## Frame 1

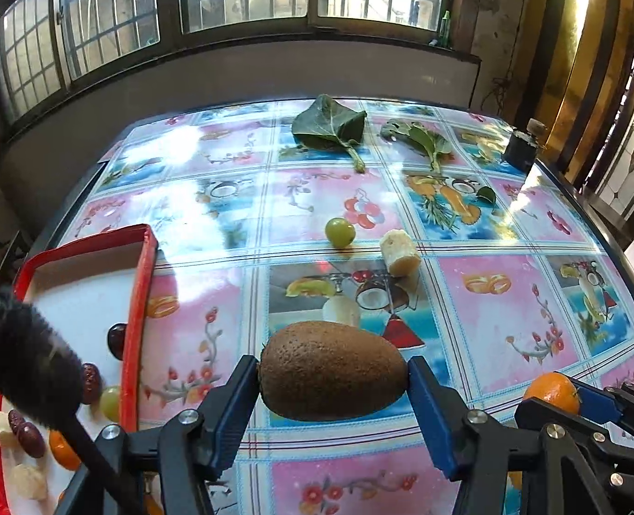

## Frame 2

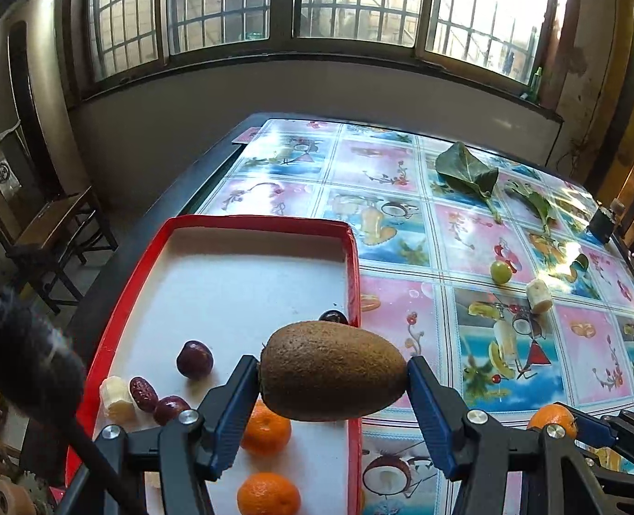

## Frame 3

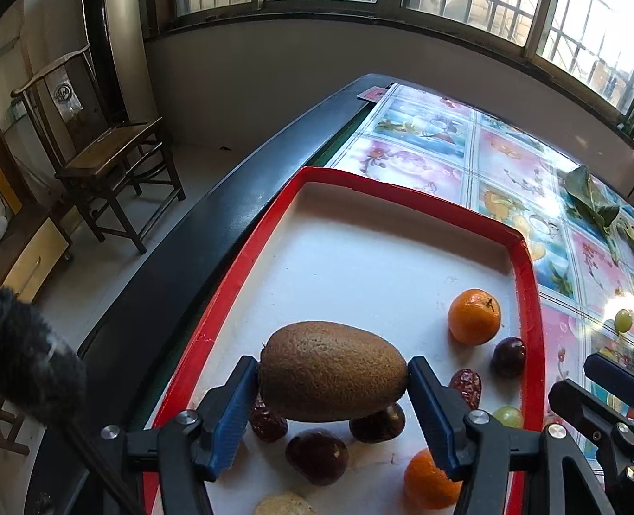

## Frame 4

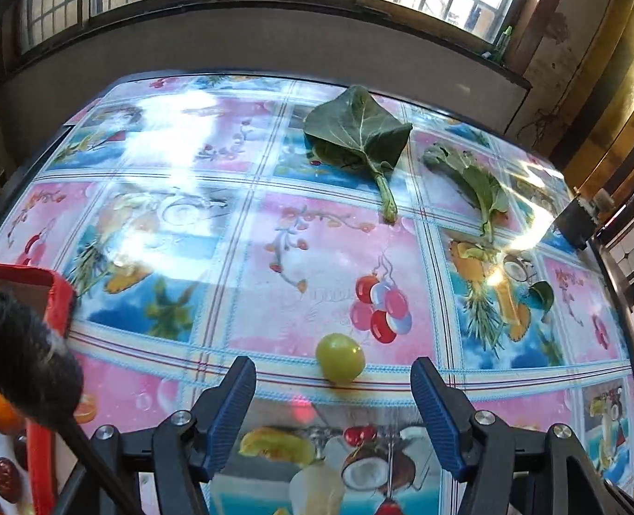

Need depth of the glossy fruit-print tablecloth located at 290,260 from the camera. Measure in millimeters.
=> About 182mm.
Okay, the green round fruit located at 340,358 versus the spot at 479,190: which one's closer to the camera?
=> The green round fruit located at 340,358.
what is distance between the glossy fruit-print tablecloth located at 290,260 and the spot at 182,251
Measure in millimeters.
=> About 72mm.
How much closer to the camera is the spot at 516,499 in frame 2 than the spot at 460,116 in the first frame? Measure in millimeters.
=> 336mm.
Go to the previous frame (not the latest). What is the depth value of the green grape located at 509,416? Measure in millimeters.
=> About 116mm.
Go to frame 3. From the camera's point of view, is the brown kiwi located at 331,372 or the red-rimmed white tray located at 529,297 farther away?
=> The red-rimmed white tray.
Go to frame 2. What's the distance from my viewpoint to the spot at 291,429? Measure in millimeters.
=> About 166mm.
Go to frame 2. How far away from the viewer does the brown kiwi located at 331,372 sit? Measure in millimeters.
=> About 92mm.
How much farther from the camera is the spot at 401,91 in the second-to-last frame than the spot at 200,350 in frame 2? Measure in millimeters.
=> 233mm.
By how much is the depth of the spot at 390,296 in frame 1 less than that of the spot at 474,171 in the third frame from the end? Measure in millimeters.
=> 212mm.
